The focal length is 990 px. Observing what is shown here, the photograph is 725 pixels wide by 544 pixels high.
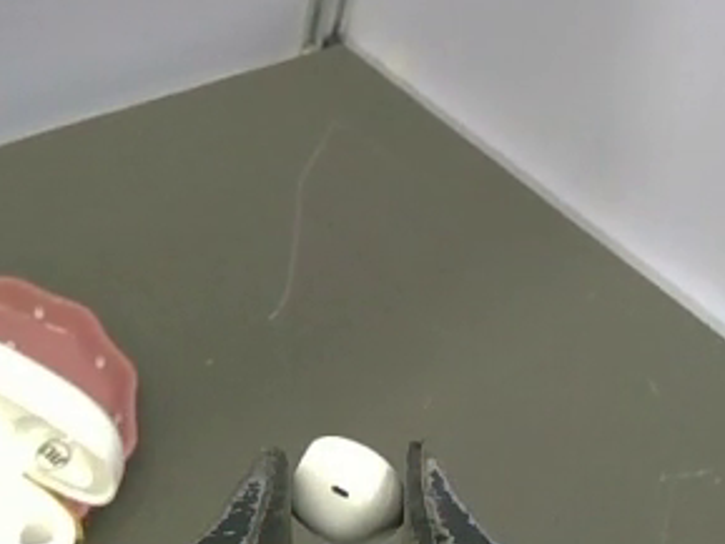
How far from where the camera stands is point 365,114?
0.84m

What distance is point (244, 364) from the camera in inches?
23.65

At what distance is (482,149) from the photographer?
2.767ft

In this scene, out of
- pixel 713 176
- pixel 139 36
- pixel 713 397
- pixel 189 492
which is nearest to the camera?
pixel 189 492

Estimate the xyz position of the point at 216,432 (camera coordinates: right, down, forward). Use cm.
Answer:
(-8.3, 9.2, 55.9)

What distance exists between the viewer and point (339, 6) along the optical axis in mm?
930

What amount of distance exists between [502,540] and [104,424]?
39.4 centimetres

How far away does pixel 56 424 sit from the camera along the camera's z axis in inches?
7.52

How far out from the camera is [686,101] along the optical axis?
716mm

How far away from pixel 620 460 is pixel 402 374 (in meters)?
0.15

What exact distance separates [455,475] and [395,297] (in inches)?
5.90

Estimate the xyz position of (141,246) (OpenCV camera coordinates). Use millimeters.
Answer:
(-147, -16, 659)

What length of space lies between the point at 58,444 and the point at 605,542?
0.43 metres

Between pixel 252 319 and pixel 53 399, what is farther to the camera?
pixel 252 319

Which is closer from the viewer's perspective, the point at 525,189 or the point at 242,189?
the point at 242,189

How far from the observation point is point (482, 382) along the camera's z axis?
24.88 inches

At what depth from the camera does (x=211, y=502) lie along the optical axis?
0.52 metres

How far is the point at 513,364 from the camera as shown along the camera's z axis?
650 millimetres

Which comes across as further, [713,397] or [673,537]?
[713,397]

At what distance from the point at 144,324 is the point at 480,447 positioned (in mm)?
220

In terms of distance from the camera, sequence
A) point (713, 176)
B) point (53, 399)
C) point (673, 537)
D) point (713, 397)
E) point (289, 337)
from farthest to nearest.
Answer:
point (713, 176) → point (713, 397) → point (289, 337) → point (673, 537) → point (53, 399)

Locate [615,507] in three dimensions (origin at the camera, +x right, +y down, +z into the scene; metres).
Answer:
(0.152, 0.141, 0.578)

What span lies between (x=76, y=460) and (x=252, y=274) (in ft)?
1.53
